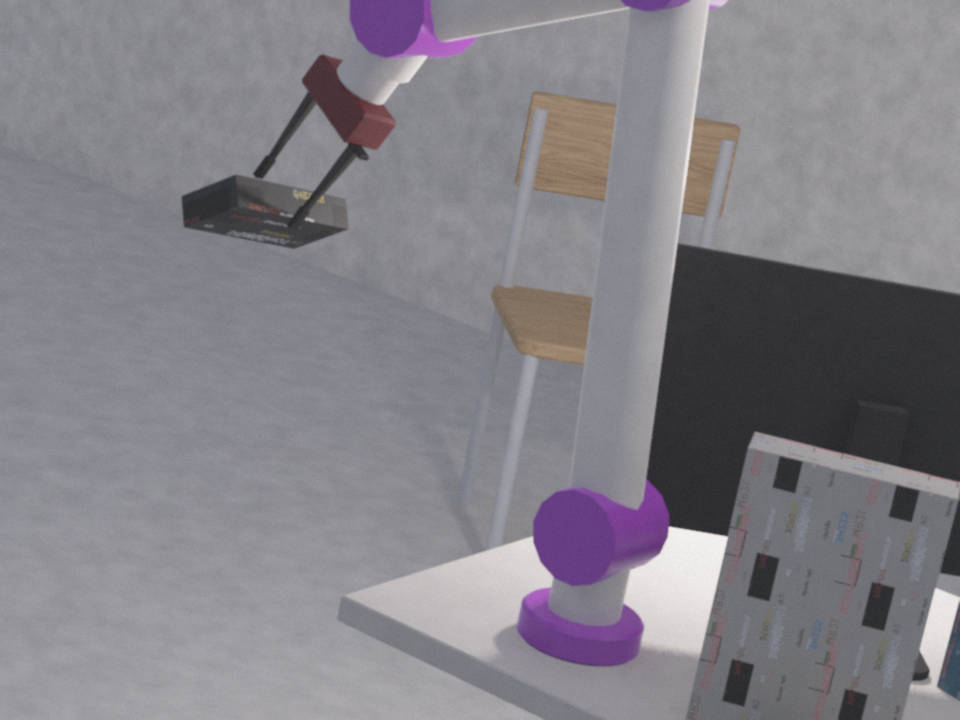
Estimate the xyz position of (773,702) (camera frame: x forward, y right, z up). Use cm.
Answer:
(223.9, 28.6, -33.4)

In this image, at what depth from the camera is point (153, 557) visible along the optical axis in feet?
13.351

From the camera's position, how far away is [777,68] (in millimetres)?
5397

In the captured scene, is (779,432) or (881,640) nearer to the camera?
(881,640)

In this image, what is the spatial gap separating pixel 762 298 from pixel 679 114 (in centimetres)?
28.0

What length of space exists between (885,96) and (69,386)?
1947 millimetres

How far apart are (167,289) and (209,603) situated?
2002 mm

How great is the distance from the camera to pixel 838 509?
218.1 centimetres

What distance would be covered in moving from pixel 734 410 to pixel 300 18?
3976 mm

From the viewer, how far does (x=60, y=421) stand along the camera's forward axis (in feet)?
15.344

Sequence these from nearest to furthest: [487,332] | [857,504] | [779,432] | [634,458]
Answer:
[857,504] → [634,458] → [779,432] → [487,332]

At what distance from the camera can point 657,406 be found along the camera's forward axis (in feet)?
8.146

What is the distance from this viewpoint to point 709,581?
8.773 feet

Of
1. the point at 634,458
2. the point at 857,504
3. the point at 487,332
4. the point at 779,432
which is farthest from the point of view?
the point at 487,332

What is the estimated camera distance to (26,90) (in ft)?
22.778

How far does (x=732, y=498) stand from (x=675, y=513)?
6.4 centimetres

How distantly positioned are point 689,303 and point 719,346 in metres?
0.058

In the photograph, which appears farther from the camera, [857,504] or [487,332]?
[487,332]

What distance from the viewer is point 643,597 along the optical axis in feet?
8.475

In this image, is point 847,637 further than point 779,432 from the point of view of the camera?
No

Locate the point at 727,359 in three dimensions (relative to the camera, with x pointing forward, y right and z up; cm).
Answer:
(247.0, 26.6, 0.1)

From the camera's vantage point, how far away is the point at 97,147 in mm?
6786

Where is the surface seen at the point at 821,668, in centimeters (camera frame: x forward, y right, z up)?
(222.0, 33.0, -29.8)
